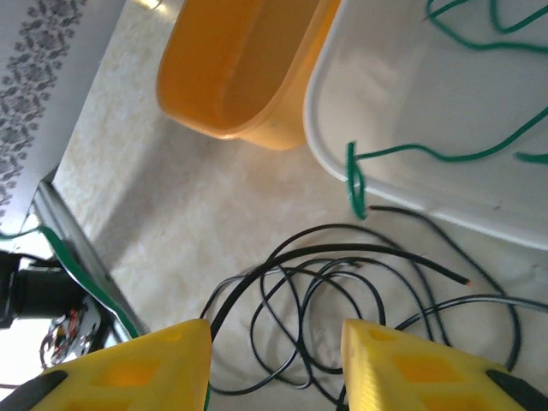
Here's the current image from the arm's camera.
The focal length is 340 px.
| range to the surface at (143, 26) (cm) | 49.3 |
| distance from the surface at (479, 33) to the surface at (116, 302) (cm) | 41.2 |
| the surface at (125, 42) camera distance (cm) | 52.3 |
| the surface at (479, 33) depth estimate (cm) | 19.1 |
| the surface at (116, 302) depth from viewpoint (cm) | 38.4 |
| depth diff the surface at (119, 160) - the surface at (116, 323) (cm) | 7.5 |
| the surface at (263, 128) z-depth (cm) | 20.8 |
